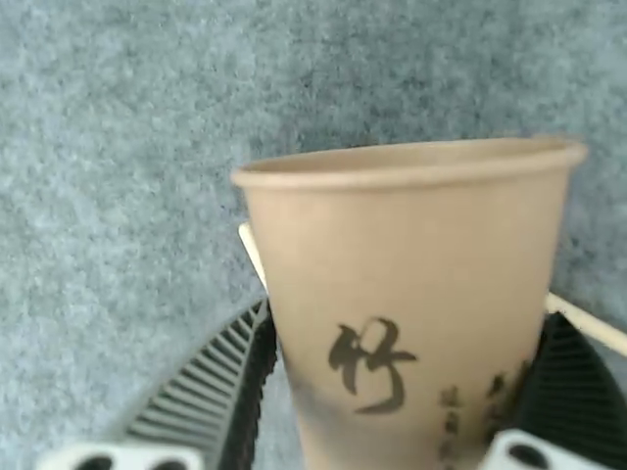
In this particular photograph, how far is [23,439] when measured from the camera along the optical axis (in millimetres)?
155

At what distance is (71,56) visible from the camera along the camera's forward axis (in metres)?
0.136

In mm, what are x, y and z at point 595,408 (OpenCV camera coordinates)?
(49, 30, 77)

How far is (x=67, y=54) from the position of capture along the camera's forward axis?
13.6cm

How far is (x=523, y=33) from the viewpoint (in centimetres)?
12.8

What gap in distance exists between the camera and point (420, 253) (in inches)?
2.81

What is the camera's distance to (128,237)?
0.469 ft

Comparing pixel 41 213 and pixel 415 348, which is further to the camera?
pixel 41 213

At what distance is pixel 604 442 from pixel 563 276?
7.7 centimetres

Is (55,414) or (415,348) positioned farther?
(55,414)

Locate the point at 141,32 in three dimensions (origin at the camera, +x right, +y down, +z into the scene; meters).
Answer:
(-0.051, -0.061, 0.134)

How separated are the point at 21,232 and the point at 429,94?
13.7 cm

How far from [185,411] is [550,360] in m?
0.073

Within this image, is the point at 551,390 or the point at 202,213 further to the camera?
the point at 202,213

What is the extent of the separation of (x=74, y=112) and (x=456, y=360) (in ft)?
0.430

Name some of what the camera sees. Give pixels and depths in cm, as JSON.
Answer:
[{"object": "paper cup", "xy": [411, 293], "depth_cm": 7.4}]

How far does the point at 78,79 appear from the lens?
0.451ft

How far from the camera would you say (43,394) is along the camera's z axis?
152 millimetres
